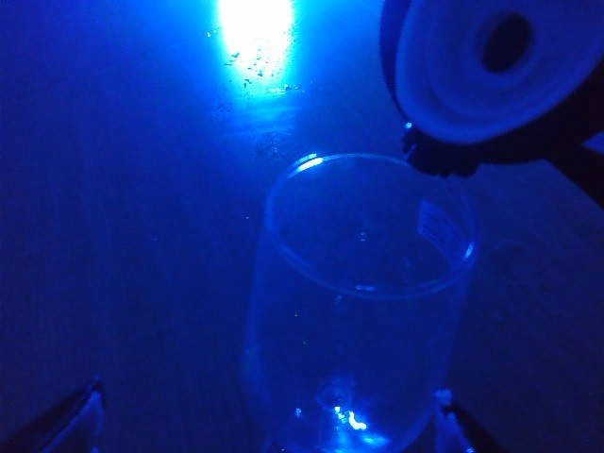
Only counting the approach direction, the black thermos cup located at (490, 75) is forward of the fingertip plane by 28 mm.
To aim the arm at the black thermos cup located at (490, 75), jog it 46 mm right and 64 mm up.
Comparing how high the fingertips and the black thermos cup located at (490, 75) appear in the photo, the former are lower.
